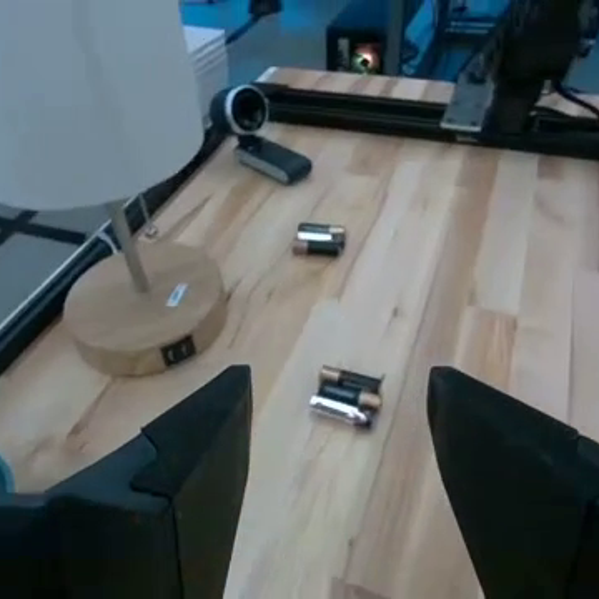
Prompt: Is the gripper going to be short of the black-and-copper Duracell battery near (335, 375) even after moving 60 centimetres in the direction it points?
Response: no

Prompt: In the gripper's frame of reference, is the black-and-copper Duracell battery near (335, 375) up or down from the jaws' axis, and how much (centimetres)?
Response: down: 13.9 centimetres

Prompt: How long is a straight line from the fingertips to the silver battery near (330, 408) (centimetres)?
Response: 29.7 centimetres

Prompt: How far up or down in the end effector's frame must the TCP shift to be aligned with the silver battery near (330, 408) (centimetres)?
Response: down: 15.3 centimetres

